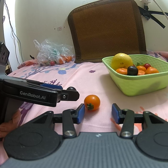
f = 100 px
Q1. Find the real distance, not the image one, between the orange tomato located at (92, 102) and the large yellow citrus located at (121, 61). Report lengths in centimeters. Round it.
A1. 14 cm.

Q2. Is the orange tomato located at (92, 102) more than 1.2 cm in width?
A2. Yes.

Q3. Report the depth value at the orange tomato located at (92, 102). Report lengths in centimeters. Round it.
A3. 16 cm.

